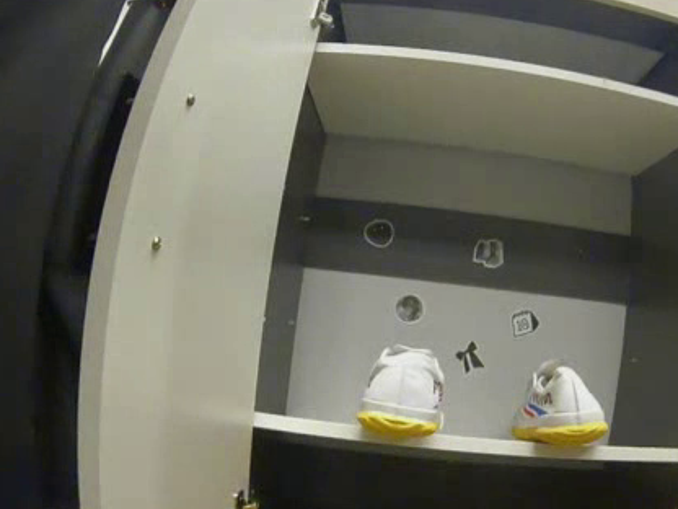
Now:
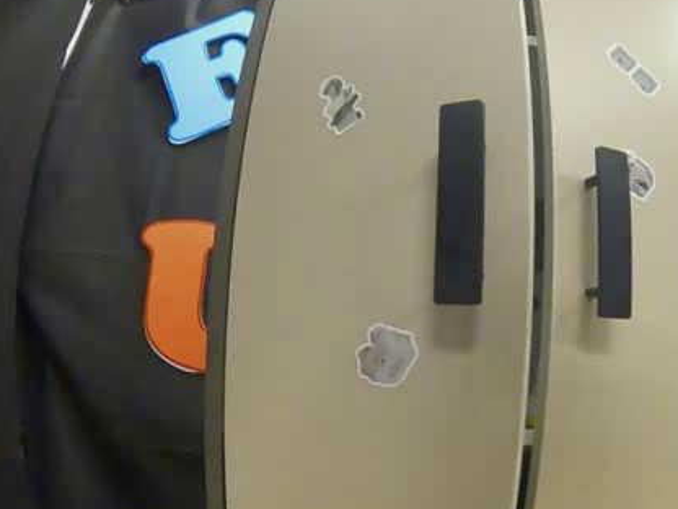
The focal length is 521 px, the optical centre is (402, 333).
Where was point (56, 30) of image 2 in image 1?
[93, 29]
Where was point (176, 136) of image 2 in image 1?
hidden
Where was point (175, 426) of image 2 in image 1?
hidden
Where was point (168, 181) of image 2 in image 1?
hidden
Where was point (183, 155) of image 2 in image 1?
hidden
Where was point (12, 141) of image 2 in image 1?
[46, 132]
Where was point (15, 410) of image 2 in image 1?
[31, 391]
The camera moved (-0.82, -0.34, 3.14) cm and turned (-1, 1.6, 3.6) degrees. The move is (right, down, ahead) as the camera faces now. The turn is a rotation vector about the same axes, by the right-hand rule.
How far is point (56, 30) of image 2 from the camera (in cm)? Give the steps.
In image 1: (93, 29)
Lens distortion: too large to triangulate
Depth ≈ 71.2 cm
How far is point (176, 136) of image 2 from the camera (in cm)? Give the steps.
In image 1: hidden, so can't triangulate
Depth ≈ 85.3 cm
